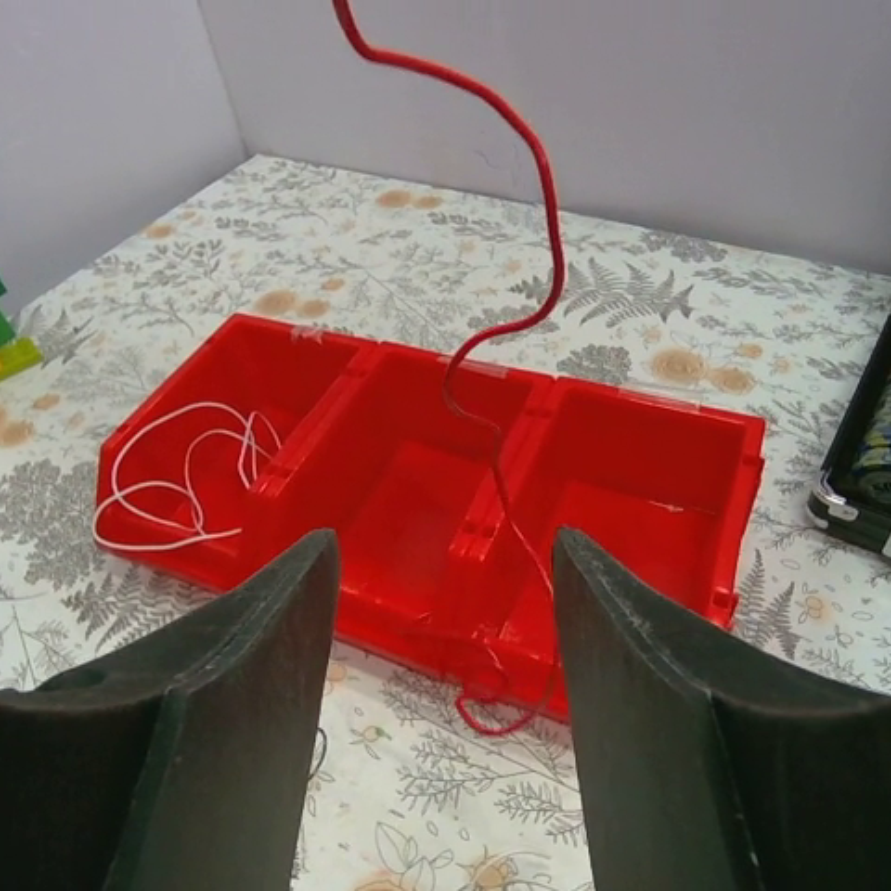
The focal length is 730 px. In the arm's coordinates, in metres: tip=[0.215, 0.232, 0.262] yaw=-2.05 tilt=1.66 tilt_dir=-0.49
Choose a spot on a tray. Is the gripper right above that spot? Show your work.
Tray: pixel (743, 502)
Spot straight below the gripper: (516, 889)
Offset right in the picture ~ 0.126 m
Offset up in the picture ~ 0.146 m
Picture right, in the arm's axes = (cos(yaw), sin(yaw)) = (cos(-2.05), sin(-2.05)) = (-0.461, -0.887)
Picture up, in the arm's axes = (-sin(yaw), cos(yaw)) = (0.887, -0.461)
Move = offset right * picture right + offset up * picture up = 0.126 * (-0.461, -0.887) + 0.146 * (0.887, -0.461) = (0.071, -0.179) m
New position = tip + move = (0.215, 0.232) + (0.071, -0.179) = (0.286, 0.053) m
Length of the move = sqrt(0.071**2 + (-0.179)**2) = 0.193 m
Lined up (within 0.02 m)? 0.193 >= 0.02, so no
